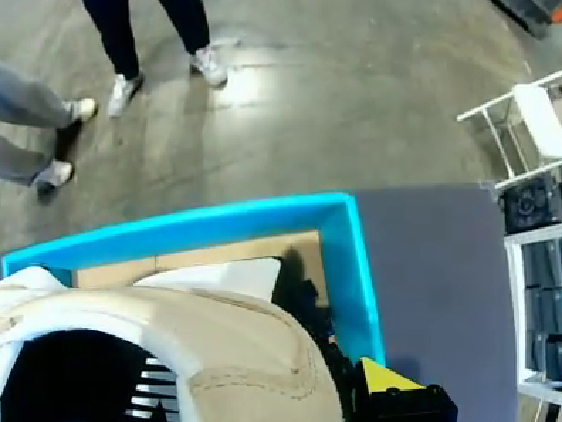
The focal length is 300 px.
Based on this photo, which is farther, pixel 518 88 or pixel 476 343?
pixel 518 88

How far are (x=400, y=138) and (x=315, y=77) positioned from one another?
0.518 metres

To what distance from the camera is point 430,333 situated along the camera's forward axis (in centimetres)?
35.6

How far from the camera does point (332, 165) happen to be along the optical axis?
1272mm

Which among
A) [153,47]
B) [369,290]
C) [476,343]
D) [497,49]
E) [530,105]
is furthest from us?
[497,49]

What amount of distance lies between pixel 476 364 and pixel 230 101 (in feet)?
4.405

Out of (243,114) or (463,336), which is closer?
(463,336)

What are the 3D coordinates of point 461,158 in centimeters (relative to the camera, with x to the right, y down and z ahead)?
(92.6, -30.5, 134.4)

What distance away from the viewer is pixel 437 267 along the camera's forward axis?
38.1 cm

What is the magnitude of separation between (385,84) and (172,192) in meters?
1.160

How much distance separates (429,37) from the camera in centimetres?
156.7

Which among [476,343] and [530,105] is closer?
[476,343]

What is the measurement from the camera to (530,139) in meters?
1.445

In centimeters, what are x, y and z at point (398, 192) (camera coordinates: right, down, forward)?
(16.7, -2.9, 40.7)

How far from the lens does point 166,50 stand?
1.388 m

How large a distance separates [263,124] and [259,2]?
36.79 inches

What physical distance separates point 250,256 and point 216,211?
5.41 inches

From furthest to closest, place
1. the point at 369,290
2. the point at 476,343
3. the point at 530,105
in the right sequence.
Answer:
the point at 530,105, the point at 476,343, the point at 369,290

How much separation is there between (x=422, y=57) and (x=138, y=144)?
161.7 cm

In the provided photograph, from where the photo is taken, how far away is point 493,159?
4.486ft

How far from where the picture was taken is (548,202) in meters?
0.965

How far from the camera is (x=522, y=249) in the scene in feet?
3.434

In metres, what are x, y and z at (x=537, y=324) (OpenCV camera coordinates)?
(1.149, 0.490, 0.910)
